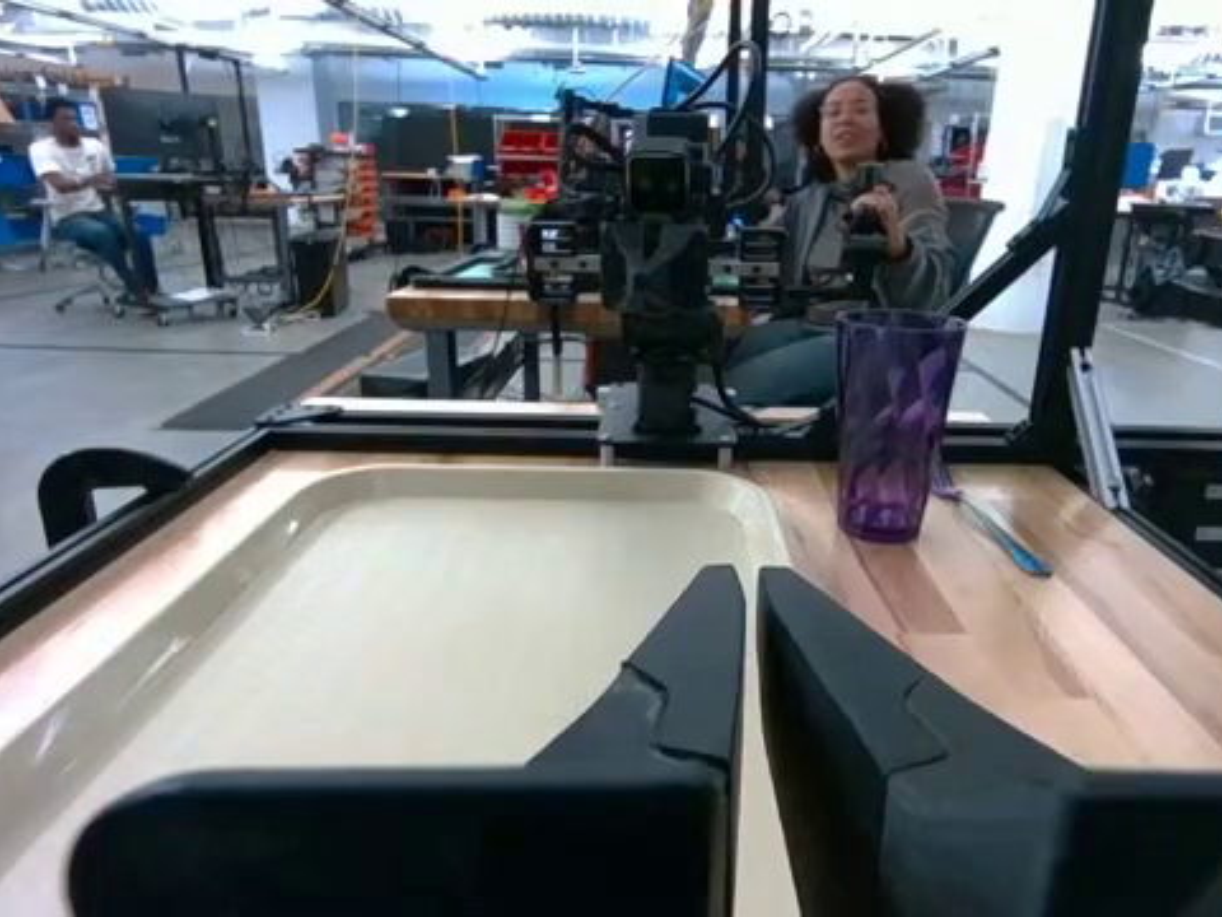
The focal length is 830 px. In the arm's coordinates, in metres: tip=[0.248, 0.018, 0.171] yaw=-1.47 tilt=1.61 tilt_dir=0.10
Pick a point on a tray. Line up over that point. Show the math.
Tray: at (418, 620)
Spot straight below the gripper: below the image
Offset right in the image ~ -0.165 m
Offset up in the image ~ 0.325 m
Image right, in the arm's axes = (cos(yaw), sin(yaw)) = (cos(-1.47), sin(-1.47)) = (0.101, -0.995)
Image up, in the arm's axes = (-sin(yaw), cos(yaw)) = (0.995, 0.101)
Move = offset right * image right + offset up * image up = -0.165 * (0.101, -0.995) + 0.325 * (0.995, 0.101) = (0.307, 0.197) m
Goal = tip + move = (0.248, 0.018) + (0.307, 0.197) = (0.555, 0.215) m
Distance to move = sqrt(0.307**2 + 0.197**2) = 0.365 m
Lined up before moving (within 0.02 m)? 0.365 >= 0.02, so no
